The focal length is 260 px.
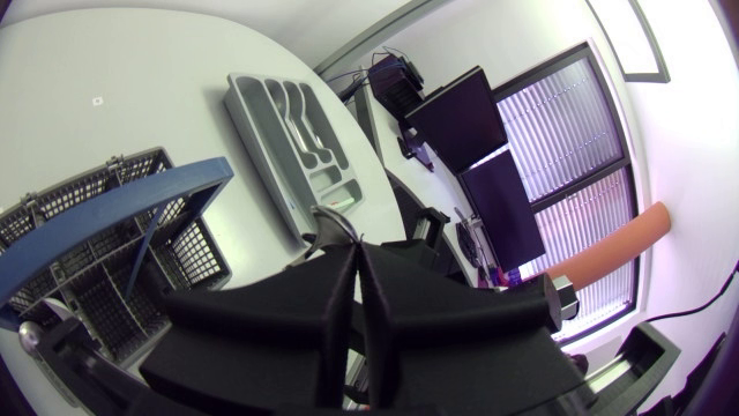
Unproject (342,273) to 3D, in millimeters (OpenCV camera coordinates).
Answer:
(-4, 23, 68)

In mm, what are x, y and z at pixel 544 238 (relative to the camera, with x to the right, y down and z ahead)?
(1929, 521, 2187)

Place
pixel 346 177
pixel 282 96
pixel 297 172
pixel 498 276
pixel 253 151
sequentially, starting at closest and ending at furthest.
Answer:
pixel 253 151
pixel 297 172
pixel 282 96
pixel 346 177
pixel 498 276

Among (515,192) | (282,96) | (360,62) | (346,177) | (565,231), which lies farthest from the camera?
(565,231)

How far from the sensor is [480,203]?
5.576 ft

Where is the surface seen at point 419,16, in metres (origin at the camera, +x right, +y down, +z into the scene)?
(0.204, -0.571, 0.720)

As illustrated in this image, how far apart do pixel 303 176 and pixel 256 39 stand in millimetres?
482

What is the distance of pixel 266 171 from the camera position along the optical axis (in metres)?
0.445

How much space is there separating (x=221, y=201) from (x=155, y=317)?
0.214 meters

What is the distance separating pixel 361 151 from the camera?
0.884 m

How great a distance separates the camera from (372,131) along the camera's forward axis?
1129 millimetres

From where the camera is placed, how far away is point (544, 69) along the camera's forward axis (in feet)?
5.367

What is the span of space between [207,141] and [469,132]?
4.303 ft

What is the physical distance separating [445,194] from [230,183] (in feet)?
4.804

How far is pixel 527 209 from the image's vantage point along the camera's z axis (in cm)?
156.3

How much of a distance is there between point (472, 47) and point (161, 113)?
2089mm

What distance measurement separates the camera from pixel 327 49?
1170 mm

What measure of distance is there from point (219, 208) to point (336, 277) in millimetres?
367

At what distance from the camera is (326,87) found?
0.888m

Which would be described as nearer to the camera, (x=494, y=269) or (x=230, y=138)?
(x=230, y=138)

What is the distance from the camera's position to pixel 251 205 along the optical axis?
421mm

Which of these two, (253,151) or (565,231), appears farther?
(565,231)

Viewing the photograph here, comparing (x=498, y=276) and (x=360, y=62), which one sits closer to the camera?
(x=360, y=62)
